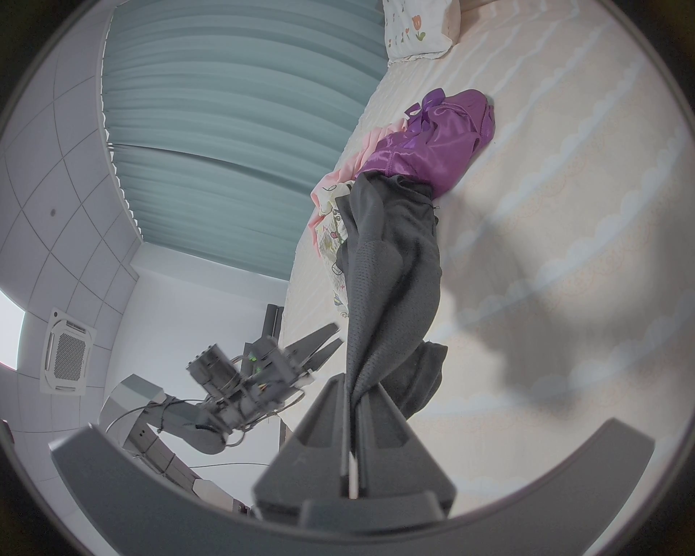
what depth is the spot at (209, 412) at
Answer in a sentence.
In camera coordinates, the spot at (209, 412) has a depth of 187mm.
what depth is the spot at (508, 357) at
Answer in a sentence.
In camera coordinates, the spot at (508, 357) has a depth of 112mm.
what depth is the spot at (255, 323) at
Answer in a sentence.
In camera coordinates, the spot at (255, 323) has a depth of 2807mm.
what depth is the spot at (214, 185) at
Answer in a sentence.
In camera coordinates, the spot at (214, 185) has a depth of 1509mm.
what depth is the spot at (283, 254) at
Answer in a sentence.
In camera coordinates, the spot at (283, 254) has a depth of 2489mm.
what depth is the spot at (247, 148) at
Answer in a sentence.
In camera coordinates, the spot at (247, 148) has a depth of 1251mm.
